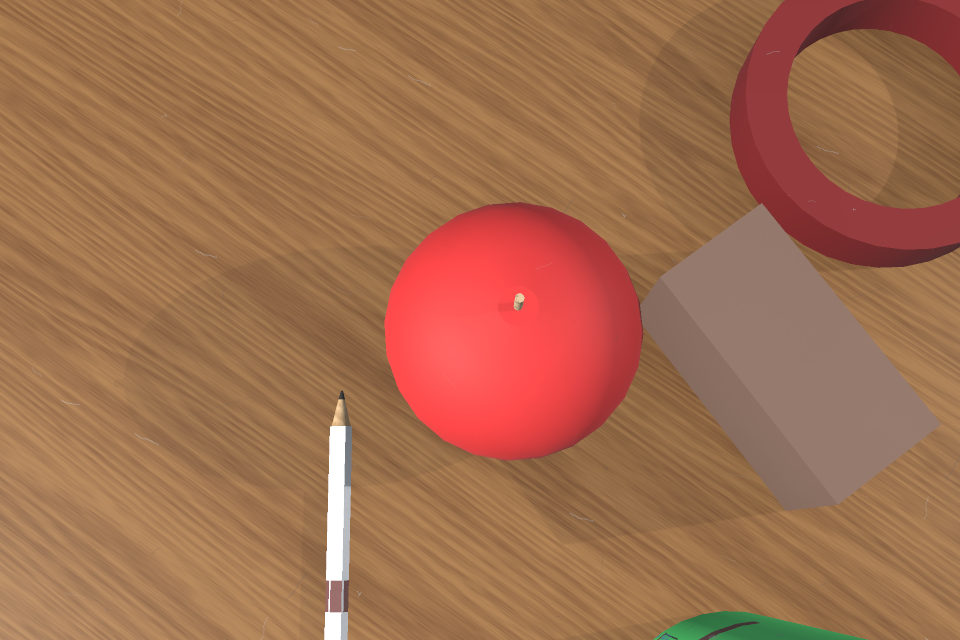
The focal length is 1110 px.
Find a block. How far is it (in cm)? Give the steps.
Location: (783, 365)
Edges: (695, 251), (871, 477)
Apparent size = √((871 - 695)² + (477 - 251)²) = 286 px
Actual size ≈ 8.3 cm
Depth = focal length · actual size / apparent size = 1110 · 8.3 / 286 = 32.2 cm
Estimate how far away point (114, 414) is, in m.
0.376
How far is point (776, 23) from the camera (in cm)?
38.0
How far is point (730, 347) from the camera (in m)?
0.327
